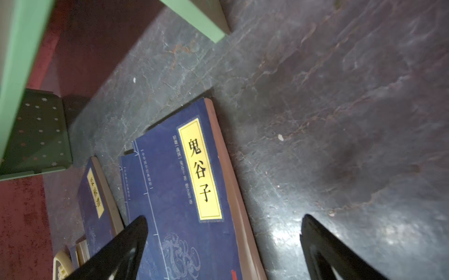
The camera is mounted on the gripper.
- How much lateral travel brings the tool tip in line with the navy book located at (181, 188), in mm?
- It comes to 43 mm left.
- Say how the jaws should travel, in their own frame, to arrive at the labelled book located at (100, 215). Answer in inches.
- It's 9 in left, 7 in down and 5 in forward.
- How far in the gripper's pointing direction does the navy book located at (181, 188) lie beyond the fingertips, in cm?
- 7 cm forward.
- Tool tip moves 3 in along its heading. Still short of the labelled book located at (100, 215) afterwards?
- yes
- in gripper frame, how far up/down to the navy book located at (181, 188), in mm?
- The up/down move of the end effector in its own frame that lines it up with the navy book located at (181, 188) is 40 mm down.
